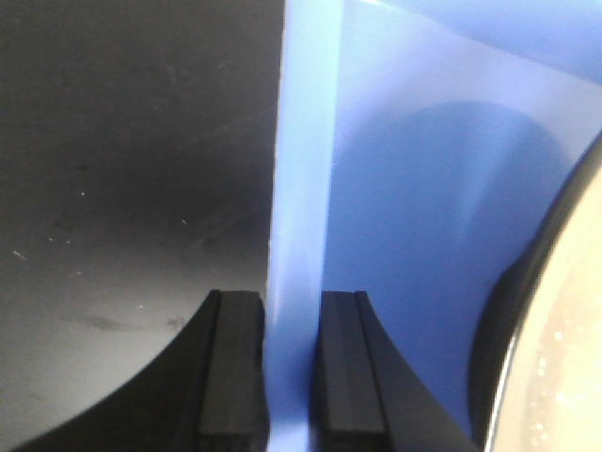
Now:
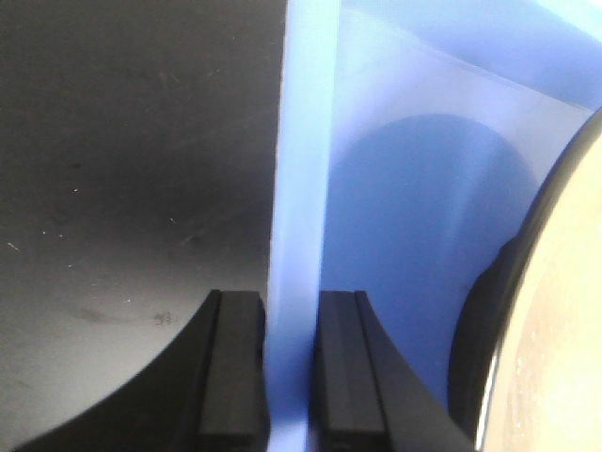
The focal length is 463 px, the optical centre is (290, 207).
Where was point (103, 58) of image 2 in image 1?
[107, 52]
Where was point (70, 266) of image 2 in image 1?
[79, 274]
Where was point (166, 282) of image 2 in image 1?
[179, 287]
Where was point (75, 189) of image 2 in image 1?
[82, 193]
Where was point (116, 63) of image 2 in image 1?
[120, 57]
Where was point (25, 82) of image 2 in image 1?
[26, 80]
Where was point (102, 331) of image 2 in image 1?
[115, 340]
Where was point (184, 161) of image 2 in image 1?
[196, 159]
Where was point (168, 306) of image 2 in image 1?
[182, 311]
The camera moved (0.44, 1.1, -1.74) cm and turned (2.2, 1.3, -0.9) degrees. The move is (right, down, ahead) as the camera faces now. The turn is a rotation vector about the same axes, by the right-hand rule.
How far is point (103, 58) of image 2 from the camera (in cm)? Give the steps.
In image 1: (107, 52)
Lens distortion: small
With the camera's turn undone = (107, 52) rotated by (-2.2, -1.3, 0.9) degrees = (99, 67)
Shift in y = 67 - 58 = 9 px, too small to triangulate
Depth ≈ 29.1 cm
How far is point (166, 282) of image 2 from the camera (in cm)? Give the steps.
In image 1: (179, 287)
Lens distortion: small
With the camera's turn undone = (179, 287) rotated by (-2.2, -1.3, 0.9) degrees = (166, 304)
Shift in y = 304 - 282 = 22 px
Pixels from centre = 304 - 207 = 97 px
Depth = (focal length * move down - pixels from centre * move ahead) / shift = (463 * 1.1 - 97 * (-1.74)) / 22 = (509.3 - (-168.78)) / 22 = 678.08 / 22 = 30.8 cm
